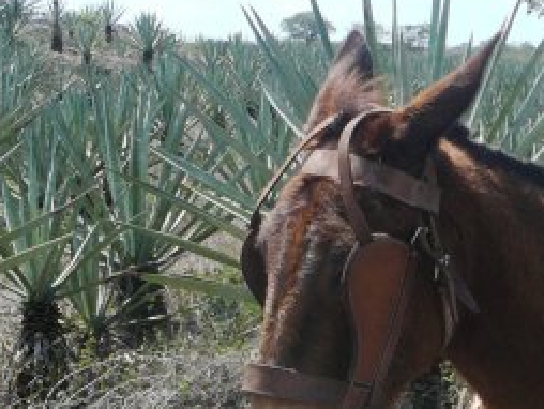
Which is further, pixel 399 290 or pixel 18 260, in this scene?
pixel 18 260

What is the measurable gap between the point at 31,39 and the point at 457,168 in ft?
86.2

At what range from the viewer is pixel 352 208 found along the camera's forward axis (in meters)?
1.75

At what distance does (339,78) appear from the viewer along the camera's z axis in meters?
2.15

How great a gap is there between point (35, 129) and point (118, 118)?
916 mm

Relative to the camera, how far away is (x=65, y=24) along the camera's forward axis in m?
30.0

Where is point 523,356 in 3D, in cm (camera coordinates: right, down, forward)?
(47, 29, 199)

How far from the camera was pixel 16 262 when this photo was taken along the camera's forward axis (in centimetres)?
480

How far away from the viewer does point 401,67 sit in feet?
17.1

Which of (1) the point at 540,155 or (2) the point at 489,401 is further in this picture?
(1) the point at 540,155

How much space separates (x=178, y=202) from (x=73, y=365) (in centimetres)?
195

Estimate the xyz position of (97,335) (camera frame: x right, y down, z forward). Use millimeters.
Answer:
(-1063, 802, 6758)

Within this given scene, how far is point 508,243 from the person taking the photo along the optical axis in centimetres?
198

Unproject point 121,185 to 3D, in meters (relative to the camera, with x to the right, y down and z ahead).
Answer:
(-0.88, -0.11, 6.45)

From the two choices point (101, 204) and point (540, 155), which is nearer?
point (540, 155)

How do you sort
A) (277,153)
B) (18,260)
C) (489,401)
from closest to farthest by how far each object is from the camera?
(489,401)
(18,260)
(277,153)

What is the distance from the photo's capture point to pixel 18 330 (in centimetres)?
671

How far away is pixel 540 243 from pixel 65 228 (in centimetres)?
470

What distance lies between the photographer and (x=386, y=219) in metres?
1.80

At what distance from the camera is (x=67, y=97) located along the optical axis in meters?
8.06

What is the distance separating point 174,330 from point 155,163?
192 centimetres

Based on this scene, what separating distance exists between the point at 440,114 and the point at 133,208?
4.98 m

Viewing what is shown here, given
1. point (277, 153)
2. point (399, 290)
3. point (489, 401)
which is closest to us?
point (399, 290)
